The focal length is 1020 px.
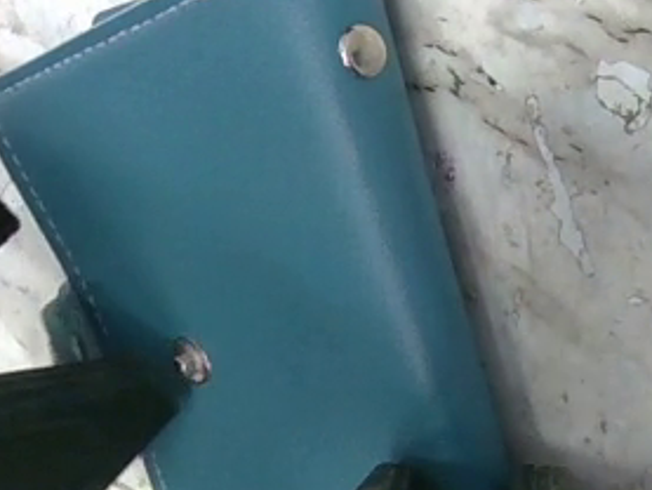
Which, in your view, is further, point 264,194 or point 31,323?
point 31,323

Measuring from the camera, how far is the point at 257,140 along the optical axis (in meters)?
0.146

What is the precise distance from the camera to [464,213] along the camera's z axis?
0.471ft

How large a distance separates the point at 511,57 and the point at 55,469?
91 millimetres

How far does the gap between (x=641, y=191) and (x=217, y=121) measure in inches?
2.39

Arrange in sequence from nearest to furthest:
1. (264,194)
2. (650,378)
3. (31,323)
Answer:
(650,378) → (264,194) → (31,323)

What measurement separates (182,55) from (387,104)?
0.031 meters

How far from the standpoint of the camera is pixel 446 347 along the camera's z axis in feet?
0.457

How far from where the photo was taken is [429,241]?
139 millimetres

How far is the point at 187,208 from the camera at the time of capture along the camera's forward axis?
0.161 m

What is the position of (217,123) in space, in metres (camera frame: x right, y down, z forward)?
(-0.014, -0.016, 0.150)

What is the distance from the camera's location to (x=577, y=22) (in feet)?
0.397

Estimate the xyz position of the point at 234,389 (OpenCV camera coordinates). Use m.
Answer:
(-0.014, 0.023, 0.167)

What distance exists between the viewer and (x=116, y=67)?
0.525 feet

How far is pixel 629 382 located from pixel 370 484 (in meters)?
0.037

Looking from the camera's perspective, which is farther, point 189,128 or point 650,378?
point 189,128

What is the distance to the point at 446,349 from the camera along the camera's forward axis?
0.139m

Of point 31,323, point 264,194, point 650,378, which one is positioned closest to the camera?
point 650,378

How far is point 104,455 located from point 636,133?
98mm

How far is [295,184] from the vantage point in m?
0.144

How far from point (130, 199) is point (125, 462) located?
42 millimetres

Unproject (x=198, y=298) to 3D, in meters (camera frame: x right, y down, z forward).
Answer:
(-0.019, 0.009, 0.166)
